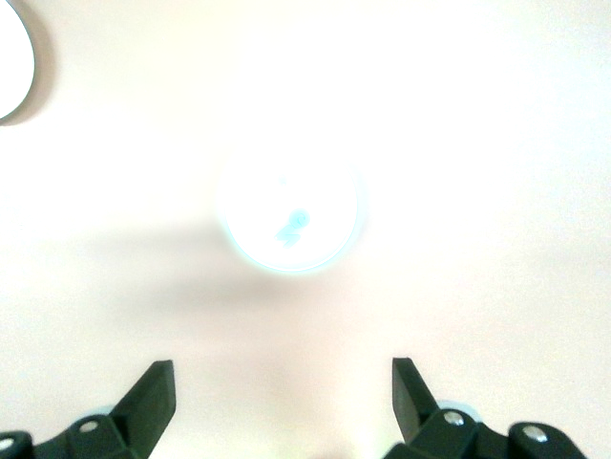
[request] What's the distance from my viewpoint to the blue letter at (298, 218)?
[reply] 22.8 in
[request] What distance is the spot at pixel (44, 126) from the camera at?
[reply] 22.6 in
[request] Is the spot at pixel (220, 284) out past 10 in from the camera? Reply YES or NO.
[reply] YES
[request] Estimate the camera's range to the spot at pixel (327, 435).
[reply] 25.4 in
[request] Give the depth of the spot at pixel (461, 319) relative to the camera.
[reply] 23.8 in
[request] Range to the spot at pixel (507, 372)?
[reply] 24.3 in
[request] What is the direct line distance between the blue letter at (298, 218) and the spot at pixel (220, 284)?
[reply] 6.7 in
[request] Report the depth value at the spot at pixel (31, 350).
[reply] 24.9 in
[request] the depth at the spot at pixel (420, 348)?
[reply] 24.2 in
